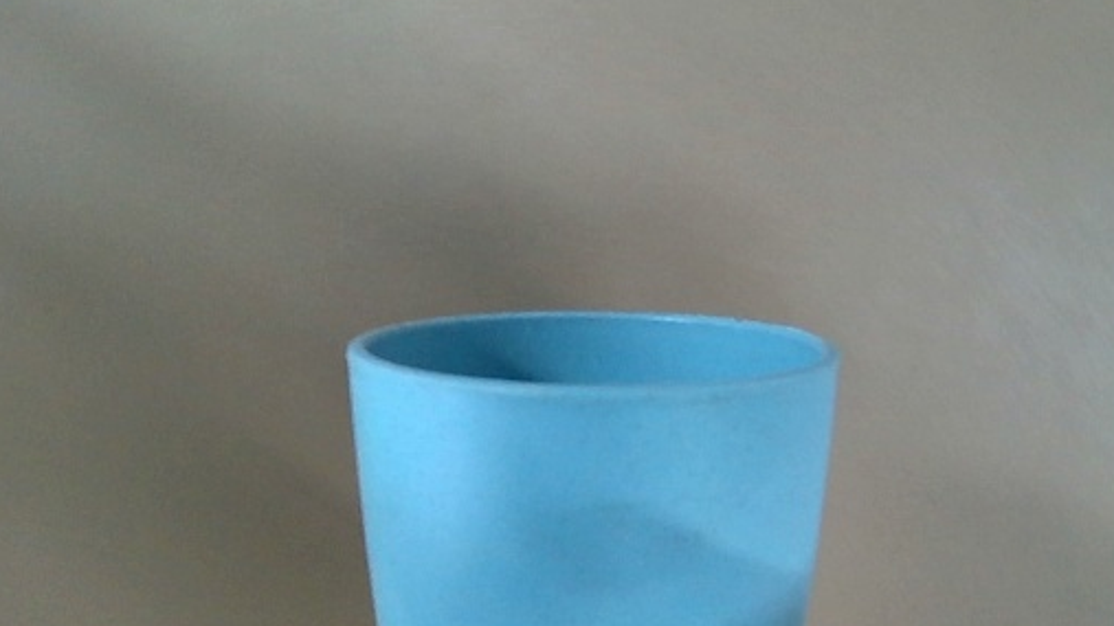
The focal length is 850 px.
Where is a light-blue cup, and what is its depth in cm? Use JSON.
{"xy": [589, 486], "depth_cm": 10.5}
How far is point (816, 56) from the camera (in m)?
0.327
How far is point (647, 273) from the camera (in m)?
0.354
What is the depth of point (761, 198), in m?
0.339
